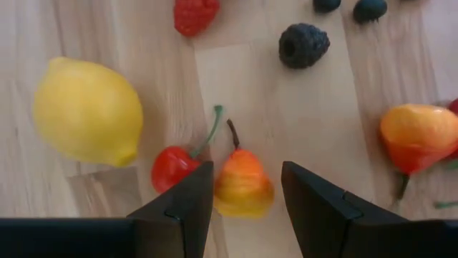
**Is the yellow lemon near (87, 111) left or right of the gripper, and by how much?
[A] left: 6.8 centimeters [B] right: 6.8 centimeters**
[A]

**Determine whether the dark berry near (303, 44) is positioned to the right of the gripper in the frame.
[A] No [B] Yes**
[B]

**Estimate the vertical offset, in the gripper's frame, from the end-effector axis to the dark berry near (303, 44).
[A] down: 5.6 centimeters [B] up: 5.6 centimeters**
[B]

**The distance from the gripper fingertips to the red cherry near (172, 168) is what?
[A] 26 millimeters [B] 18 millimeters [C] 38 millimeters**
[C]

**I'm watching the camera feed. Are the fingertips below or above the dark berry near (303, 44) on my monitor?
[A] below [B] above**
[A]

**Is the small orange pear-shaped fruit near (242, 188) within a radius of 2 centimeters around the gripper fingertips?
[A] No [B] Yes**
[B]

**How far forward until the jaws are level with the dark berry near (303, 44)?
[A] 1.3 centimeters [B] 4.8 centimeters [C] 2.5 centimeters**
[C]

